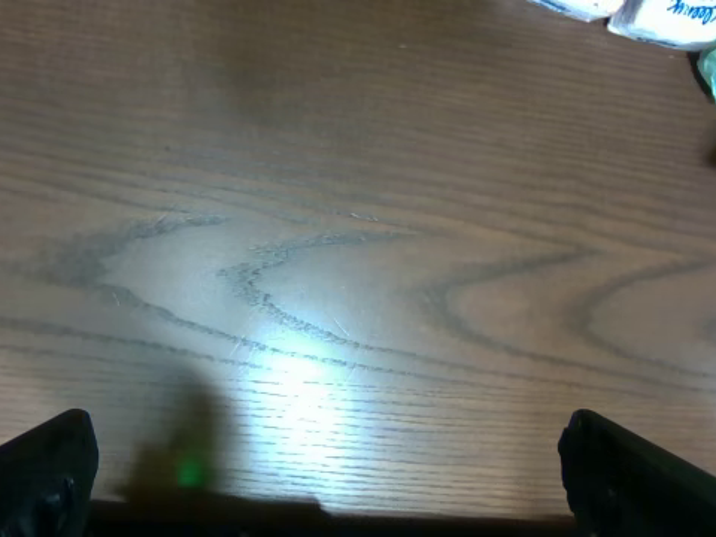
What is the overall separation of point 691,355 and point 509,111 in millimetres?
213

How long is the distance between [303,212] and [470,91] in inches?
4.30

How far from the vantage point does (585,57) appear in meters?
0.267

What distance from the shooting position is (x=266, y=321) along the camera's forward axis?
0.275m

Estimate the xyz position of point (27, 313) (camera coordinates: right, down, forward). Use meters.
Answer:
(-0.180, 0.025, 0.250)

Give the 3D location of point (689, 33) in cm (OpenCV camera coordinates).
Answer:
(16.7, -11.9, 25.5)

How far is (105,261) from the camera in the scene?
25.0cm

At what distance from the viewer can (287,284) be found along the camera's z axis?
272mm

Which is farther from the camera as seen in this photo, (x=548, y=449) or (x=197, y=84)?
(x=548, y=449)

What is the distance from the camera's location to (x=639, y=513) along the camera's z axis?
0.071m

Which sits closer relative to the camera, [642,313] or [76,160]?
[76,160]

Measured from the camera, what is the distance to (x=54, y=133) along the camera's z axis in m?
0.228

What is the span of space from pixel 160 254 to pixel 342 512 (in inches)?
8.12

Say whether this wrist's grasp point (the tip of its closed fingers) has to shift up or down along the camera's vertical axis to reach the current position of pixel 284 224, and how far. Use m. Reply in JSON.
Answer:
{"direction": "up", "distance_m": 0.058}

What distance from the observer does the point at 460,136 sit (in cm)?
26.7

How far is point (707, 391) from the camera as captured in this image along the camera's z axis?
0.349 metres

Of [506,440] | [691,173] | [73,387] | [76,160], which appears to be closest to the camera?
[76,160]

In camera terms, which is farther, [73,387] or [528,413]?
[528,413]

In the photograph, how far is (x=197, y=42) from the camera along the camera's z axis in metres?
0.230

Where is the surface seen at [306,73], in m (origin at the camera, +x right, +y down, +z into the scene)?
(-0.026, -0.098, 0.243)

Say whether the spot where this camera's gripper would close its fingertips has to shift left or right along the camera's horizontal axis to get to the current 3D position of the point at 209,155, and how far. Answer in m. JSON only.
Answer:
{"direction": "left", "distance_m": 0.069}

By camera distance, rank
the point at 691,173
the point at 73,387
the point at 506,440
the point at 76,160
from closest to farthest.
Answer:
the point at 76,160 < the point at 73,387 < the point at 691,173 < the point at 506,440

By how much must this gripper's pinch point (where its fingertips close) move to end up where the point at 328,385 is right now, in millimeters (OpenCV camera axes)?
(-10, 37, 199)

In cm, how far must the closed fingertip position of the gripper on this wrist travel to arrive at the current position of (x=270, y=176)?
18.3

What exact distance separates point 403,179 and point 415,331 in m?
0.091

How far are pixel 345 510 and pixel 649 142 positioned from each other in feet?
0.965

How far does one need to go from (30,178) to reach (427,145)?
20.6 cm
